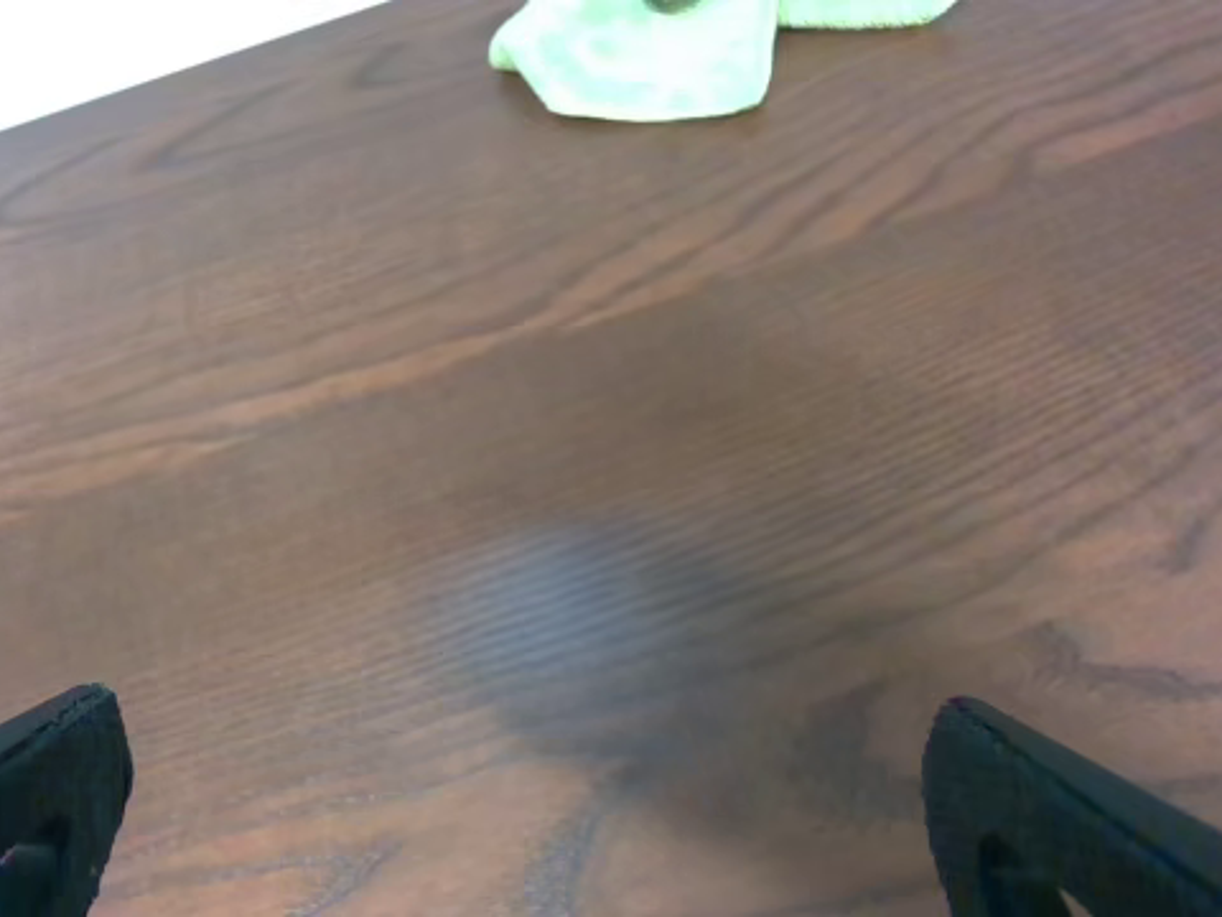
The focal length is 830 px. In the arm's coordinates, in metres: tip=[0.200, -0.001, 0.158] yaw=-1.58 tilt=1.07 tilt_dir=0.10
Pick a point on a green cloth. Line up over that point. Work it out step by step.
Green cloth: pixel (617, 62)
Where the gripper would land: below the image
Gap right in the image ≈ 0.023 m
Gap up in the image ≈ 0.404 m
Image right, in the arm's axes = (cos(yaw), sin(yaw)) = (cos(-1.58), sin(-1.58)) = (-0.009, -1.000)
Image up, in the arm's axes = (-sin(yaw), cos(yaw)) = (1.000, -0.009)
Move = gap right × image right + gap up × image up = 0.023 × (-0.009, -1.000) + 0.404 × (1.000, -0.009) = (0.404, -0.027) m
Goal = tip + move = (0.200, -0.001) + (0.404, -0.027) = (0.604, -0.028) m
Distance to move = √(0.404² + (-0.027)²) = 0.405 m
Lined up before the move (within 0.02 m)? 0.405 ≥ 0.02, so no
